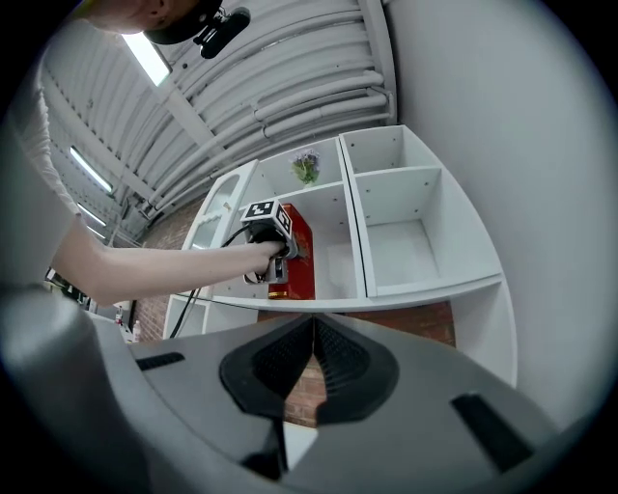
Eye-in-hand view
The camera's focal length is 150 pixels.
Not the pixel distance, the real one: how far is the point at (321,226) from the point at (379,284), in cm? approximately 30.0 centimeters
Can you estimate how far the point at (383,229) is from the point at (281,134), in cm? approximately 116.3 centimeters
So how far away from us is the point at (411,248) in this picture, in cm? approximately 47.0 centimeters
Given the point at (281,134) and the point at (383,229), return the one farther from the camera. the point at (281,134)
